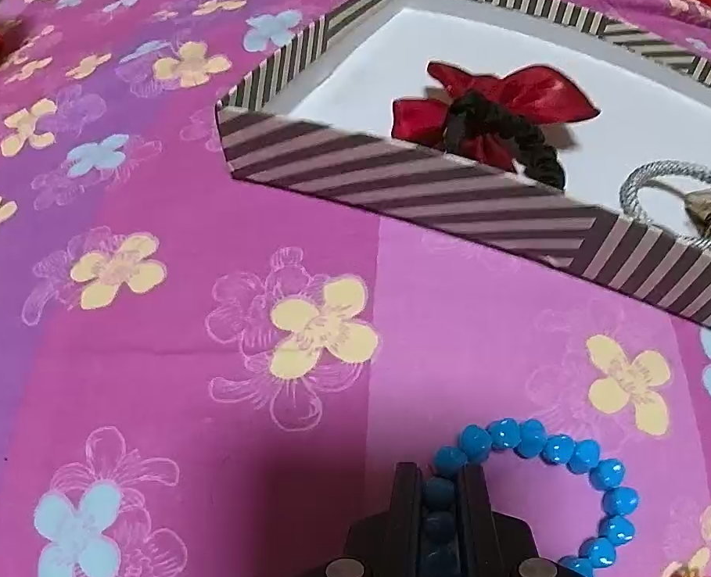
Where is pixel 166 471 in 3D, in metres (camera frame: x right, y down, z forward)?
(-0.058, 0.052, 0.129)

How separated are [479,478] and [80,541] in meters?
0.120

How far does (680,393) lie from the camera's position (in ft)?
0.458

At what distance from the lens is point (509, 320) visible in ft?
0.520

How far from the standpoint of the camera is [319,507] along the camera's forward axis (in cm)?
12.3

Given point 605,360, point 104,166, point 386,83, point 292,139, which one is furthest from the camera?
point 386,83

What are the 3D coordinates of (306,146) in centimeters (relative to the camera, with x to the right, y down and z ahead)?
(-1.9, -5.2, 17.2)

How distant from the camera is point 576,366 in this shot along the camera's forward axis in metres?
0.147

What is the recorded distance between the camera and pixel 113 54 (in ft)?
1.002

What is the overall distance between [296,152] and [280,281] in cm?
4.9

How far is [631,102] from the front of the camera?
10.05 inches

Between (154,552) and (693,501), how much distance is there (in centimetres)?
16.9

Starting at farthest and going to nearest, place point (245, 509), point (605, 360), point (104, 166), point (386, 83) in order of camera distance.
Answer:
1. point (386, 83)
2. point (104, 166)
3. point (605, 360)
4. point (245, 509)

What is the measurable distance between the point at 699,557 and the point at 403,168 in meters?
0.164

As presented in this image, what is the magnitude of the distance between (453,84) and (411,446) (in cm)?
16.5

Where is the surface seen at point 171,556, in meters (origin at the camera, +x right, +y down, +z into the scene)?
(-0.055, 0.072, 0.114)

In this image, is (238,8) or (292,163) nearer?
(292,163)

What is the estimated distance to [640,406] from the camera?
13.7 centimetres

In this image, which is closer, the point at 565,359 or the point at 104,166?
the point at 565,359

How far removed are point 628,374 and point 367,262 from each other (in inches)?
3.97

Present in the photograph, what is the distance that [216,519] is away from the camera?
12.1cm

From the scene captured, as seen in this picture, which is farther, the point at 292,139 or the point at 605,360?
the point at 292,139

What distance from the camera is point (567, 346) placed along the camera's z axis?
0.152 metres
